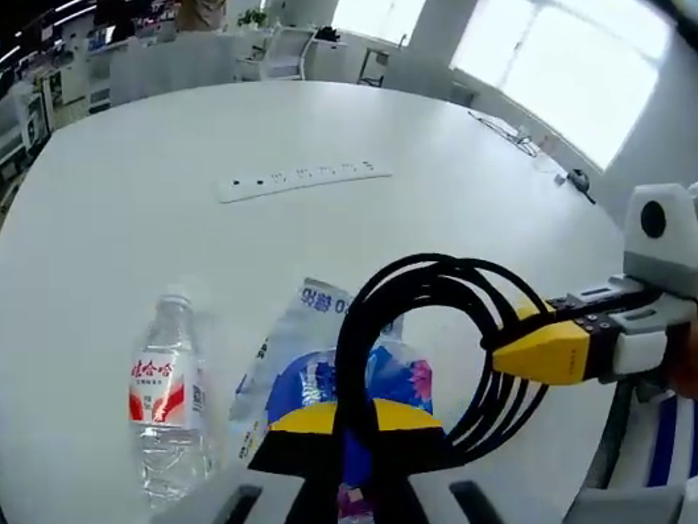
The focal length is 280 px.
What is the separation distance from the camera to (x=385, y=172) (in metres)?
0.47

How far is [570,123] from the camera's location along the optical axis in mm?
1495

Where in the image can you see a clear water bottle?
(161, 395)

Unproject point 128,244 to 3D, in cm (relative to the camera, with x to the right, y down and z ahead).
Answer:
(-25.6, -2.5, 24.7)

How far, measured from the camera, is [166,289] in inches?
9.05

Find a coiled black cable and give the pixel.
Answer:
[434, 350]

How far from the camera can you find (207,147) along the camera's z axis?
0.41 meters

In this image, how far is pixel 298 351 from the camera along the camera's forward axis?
21.8cm

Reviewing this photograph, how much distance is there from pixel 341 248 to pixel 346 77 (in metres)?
3.44

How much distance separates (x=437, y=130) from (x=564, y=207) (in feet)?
1.69

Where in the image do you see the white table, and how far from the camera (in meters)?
[164, 244], 0.262 meters

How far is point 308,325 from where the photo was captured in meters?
0.24

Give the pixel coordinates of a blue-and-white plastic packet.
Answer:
[321, 376]

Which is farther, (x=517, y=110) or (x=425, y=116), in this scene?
(x=517, y=110)

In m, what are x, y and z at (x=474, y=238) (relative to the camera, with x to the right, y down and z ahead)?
(0.201, -0.040, 0.414)

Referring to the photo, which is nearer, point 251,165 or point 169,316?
point 169,316

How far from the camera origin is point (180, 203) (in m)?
0.31

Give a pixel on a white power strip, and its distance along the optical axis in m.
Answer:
(302, 177), 0.398 m

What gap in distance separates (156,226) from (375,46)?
3.71 m

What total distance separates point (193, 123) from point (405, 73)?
1.49 metres

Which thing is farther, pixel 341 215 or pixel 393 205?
pixel 393 205

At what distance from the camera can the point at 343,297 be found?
0.25 m
